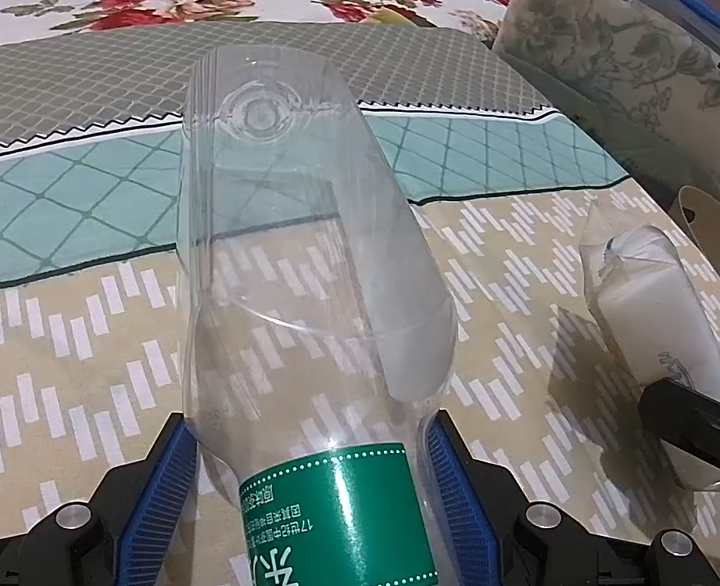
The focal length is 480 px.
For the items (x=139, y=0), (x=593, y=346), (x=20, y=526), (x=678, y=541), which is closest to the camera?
(x=678, y=541)

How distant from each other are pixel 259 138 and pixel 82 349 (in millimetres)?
84

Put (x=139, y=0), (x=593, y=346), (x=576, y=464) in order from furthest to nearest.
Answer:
1. (x=139, y=0)
2. (x=593, y=346)
3. (x=576, y=464)

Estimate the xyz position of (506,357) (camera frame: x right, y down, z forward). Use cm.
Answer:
(5.8, 2.5, 18.0)

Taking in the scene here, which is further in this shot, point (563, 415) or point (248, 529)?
point (563, 415)

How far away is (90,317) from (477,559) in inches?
5.18

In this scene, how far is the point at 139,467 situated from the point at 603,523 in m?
0.16

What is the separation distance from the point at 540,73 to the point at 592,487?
54.3 centimetres

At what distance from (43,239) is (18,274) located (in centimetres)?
1.8

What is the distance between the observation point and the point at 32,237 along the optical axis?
0.15 m

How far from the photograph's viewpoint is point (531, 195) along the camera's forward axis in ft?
0.90

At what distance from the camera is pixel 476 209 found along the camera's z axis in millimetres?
242

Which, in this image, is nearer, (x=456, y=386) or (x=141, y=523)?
(x=141, y=523)

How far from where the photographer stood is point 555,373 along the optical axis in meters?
0.18

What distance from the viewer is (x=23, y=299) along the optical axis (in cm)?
13.2

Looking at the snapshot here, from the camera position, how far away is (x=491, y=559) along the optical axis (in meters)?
0.07

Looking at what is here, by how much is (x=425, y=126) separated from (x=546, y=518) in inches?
10.09

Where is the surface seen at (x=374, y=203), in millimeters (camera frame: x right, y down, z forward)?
(4, -25, 133)

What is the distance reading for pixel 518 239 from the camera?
0.777 ft

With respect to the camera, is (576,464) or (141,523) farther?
(576,464)

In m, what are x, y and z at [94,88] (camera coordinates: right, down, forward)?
(-0.146, -0.118, 0.224)

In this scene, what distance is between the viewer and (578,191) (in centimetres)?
30.3

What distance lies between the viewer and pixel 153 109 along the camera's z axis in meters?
0.22
